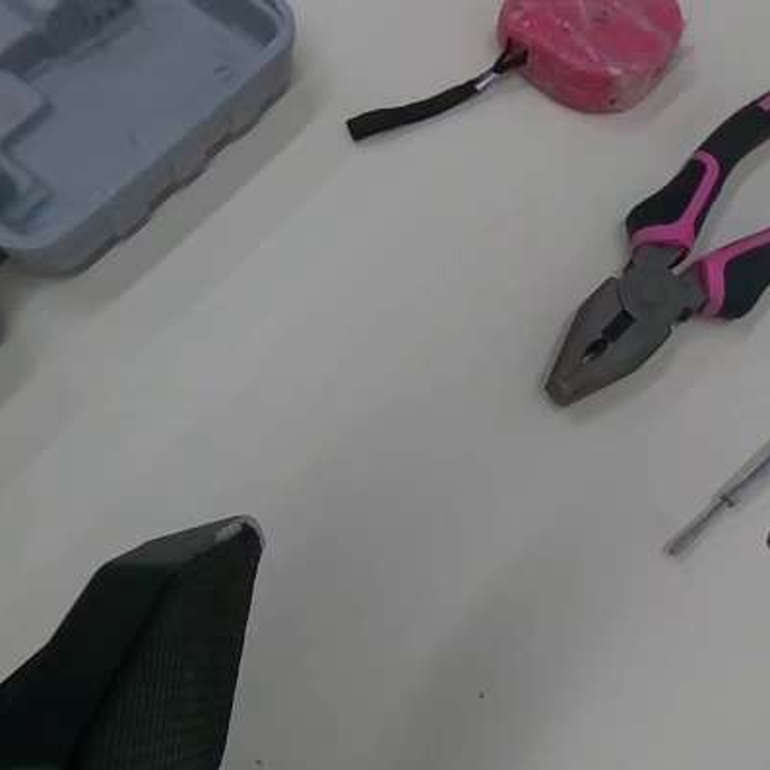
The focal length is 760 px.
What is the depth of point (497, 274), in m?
0.24
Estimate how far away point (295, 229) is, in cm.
24.2
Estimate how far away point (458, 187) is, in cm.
25.3
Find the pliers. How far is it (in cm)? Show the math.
Position in the image: (637, 309)
Endpoints: (653, 195), (755, 302)
Apparent span = sqrt((755 - 653)^2 + (302 - 195)^2) = 148 px
Real span ≈ 4.7 cm
Depth = focal length * real span / apparent span = 760 * 4.7 / 148 = 24.1 cm
